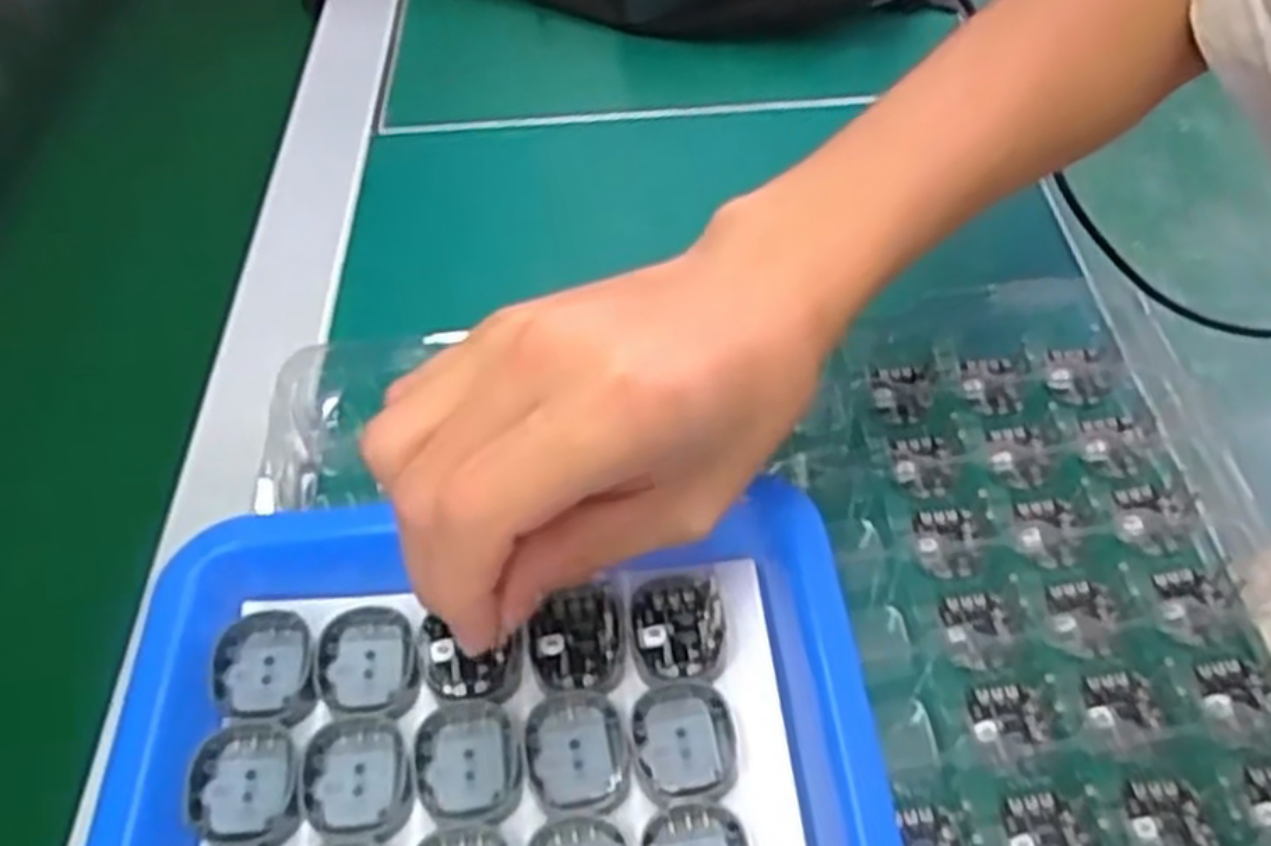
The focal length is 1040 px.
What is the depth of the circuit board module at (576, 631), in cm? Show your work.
Endpoints: (586, 585), (586, 692)
True span ≈ 2.8 cm
Span in the image = 692 - 585 = 107 px
Depth = focal length · true span / span in the image = 1040 · 2.8 / 107 = 27.2 cm
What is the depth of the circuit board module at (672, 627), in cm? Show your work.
Endpoints: (678, 572), (678, 681)
True span ≈ 2.8 cm
Span in the image = 681 - 572 = 109 px
Depth = focal length · true span / span in the image = 1040 · 2.8 / 109 = 26.7 cm
